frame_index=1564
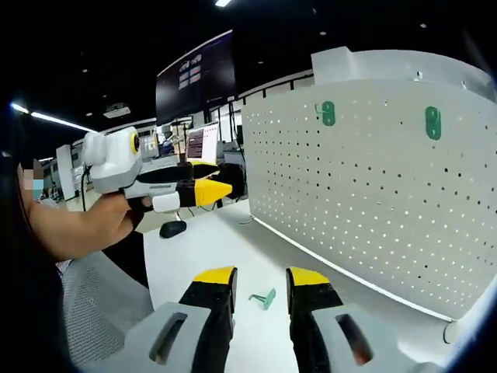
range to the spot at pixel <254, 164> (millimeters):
473
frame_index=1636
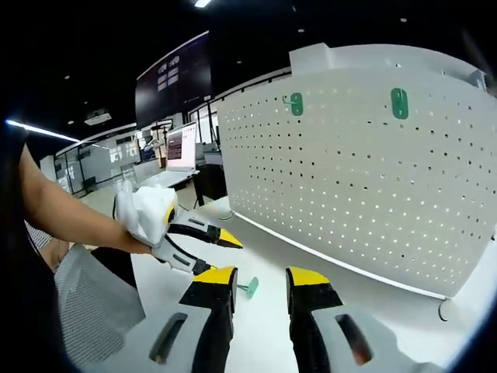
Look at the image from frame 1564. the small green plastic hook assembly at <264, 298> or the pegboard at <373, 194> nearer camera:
pegboard
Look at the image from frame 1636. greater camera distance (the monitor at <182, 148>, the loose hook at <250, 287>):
monitor
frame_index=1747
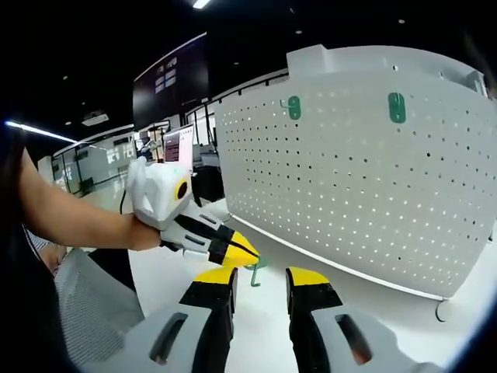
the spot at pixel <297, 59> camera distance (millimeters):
2186
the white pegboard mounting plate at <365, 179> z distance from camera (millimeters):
218
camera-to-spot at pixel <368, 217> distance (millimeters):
229
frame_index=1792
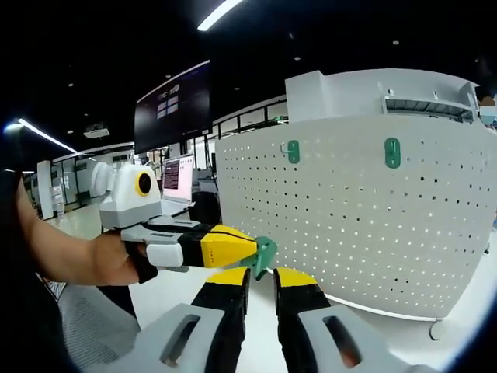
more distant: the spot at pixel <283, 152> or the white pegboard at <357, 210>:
spot at pixel <283, 152>
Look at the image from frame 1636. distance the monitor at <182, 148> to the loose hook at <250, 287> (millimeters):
748
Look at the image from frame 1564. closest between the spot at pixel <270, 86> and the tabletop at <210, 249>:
tabletop at <210, 249>
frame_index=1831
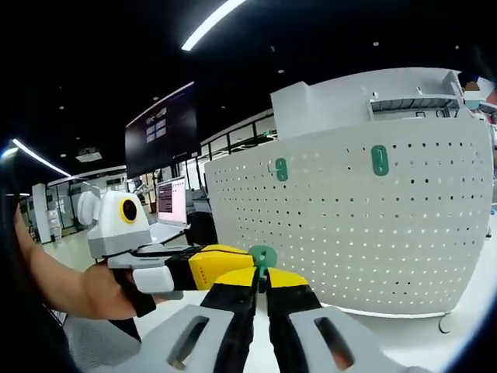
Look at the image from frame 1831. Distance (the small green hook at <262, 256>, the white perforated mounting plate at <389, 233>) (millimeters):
212
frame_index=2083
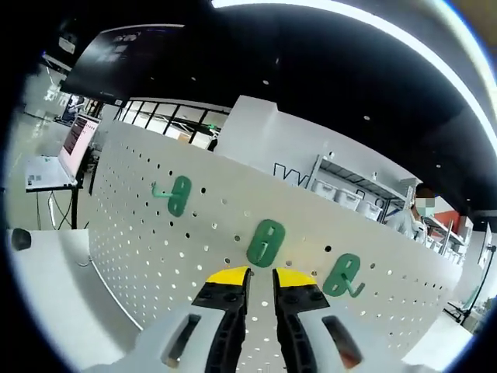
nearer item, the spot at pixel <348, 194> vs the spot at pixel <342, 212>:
spot at pixel <342, 212>
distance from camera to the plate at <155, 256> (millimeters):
167
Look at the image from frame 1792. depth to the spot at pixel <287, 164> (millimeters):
320
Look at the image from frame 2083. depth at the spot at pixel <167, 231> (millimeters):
164
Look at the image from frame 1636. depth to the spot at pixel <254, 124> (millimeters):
361
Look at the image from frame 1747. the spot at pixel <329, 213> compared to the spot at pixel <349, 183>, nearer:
spot at pixel <349, 183>
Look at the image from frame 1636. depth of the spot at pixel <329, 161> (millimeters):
259
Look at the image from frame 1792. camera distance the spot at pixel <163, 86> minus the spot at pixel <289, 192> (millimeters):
289
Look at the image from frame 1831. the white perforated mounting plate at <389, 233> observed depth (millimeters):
192
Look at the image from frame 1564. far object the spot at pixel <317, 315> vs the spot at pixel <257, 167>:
spot at pixel <257, 167>
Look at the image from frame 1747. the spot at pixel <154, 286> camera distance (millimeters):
267
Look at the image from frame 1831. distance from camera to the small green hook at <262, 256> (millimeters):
129
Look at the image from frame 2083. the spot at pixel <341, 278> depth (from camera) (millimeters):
120
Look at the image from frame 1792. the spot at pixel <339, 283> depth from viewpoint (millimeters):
273
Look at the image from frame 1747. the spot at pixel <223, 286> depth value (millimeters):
79
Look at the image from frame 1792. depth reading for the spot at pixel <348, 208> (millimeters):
246
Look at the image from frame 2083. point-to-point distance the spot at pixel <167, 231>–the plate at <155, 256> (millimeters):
46
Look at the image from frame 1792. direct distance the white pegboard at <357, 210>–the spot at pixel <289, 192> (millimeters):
142
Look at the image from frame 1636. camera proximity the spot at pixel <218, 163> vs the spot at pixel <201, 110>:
spot at pixel <218, 163>
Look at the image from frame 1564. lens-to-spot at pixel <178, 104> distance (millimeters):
675
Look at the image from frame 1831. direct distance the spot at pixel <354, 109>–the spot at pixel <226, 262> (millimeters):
2859
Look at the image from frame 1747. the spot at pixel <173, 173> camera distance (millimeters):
165
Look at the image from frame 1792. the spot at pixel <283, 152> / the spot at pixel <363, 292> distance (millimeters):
336
